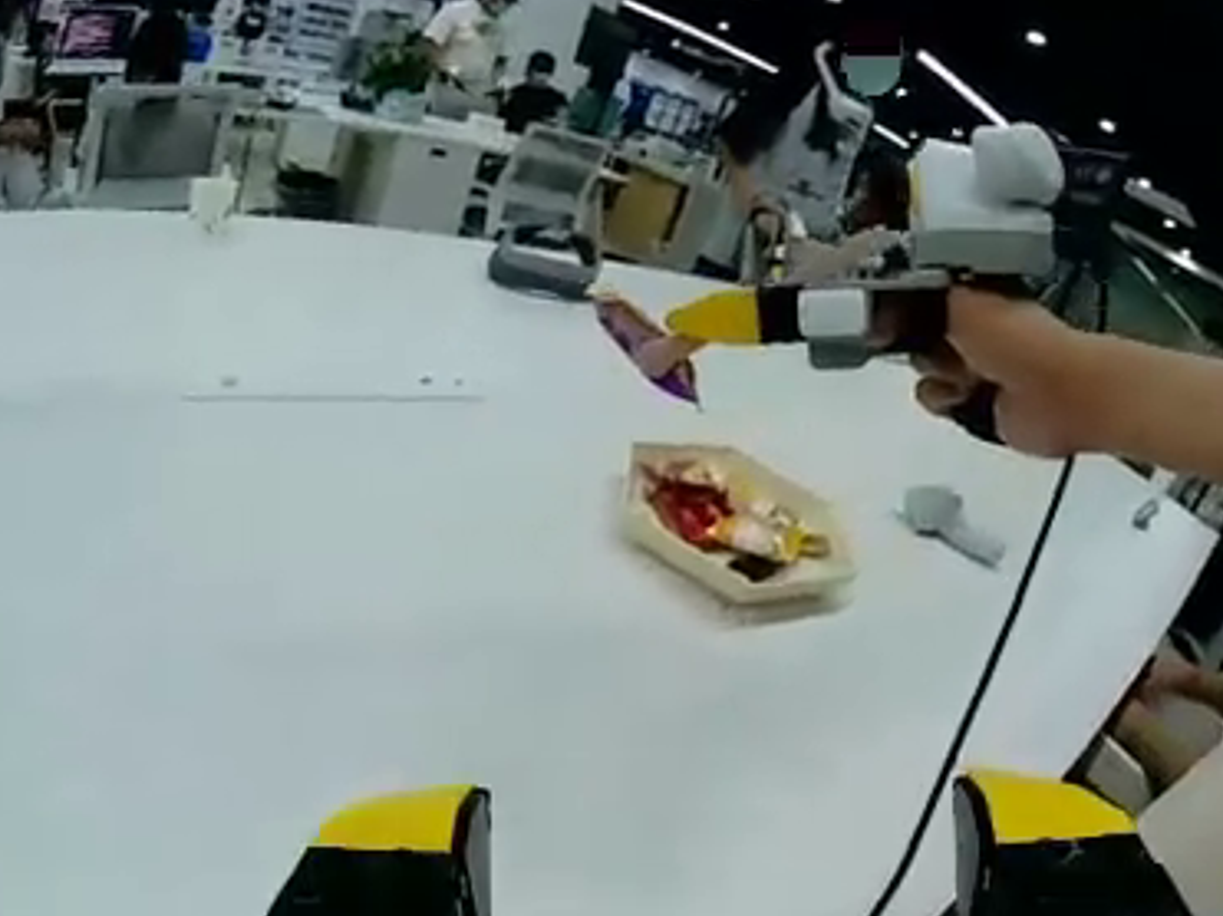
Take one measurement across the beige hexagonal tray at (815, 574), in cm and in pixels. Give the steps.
Actual size ~ 20.7 cm
Edges: (631, 464), (840, 590)
Size in the image = sqrt((840 - 631)**2 + (590 - 464)**2) = 244 px
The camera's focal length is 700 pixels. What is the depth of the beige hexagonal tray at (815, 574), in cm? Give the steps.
Distance from the camera = focal length * actual size / size in the image = 700 * 20.7 / 244 = 59.4 cm
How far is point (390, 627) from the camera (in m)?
0.360
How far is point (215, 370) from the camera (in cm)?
49.8
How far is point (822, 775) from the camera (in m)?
0.384
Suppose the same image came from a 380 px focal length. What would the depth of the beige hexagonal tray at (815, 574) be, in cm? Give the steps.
Distance from the camera = focal length * actual size / size in the image = 380 * 20.7 / 244 = 32.2 cm
